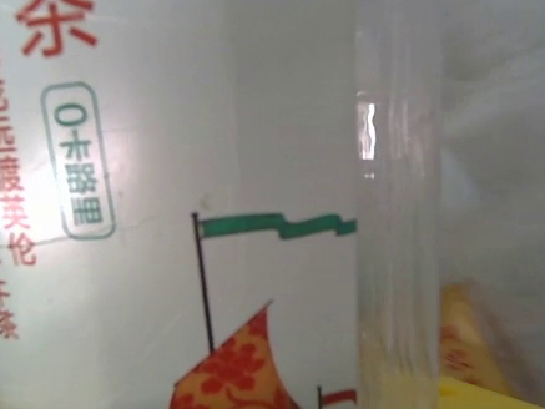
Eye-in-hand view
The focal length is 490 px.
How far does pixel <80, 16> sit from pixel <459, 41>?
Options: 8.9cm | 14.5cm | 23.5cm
23.5cm

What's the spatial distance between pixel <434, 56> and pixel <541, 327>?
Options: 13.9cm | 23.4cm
13.9cm

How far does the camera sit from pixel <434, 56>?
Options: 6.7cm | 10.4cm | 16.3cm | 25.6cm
25.6cm

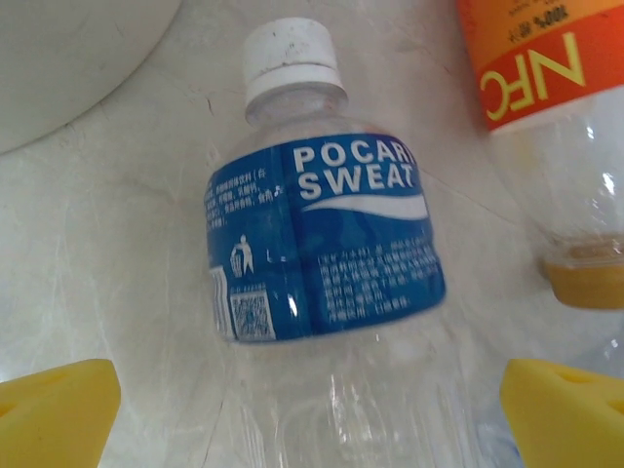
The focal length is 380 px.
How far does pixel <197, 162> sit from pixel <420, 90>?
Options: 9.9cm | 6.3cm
9.9cm

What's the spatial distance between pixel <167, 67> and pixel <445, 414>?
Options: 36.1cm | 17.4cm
17.4cm

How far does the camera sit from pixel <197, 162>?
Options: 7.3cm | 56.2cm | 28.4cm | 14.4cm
14.4cm

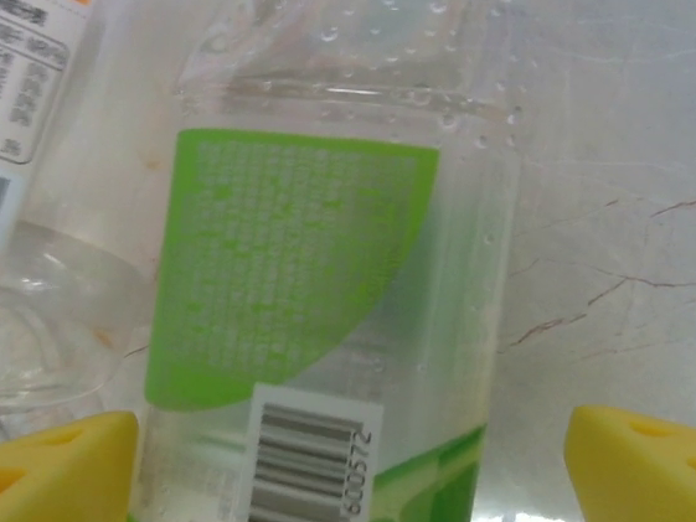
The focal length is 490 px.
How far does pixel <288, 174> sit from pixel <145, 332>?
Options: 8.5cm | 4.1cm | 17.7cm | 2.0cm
8.5cm

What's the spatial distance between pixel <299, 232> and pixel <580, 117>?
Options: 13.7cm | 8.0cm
8.0cm

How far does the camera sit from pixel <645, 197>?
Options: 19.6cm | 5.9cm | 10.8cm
10.8cm

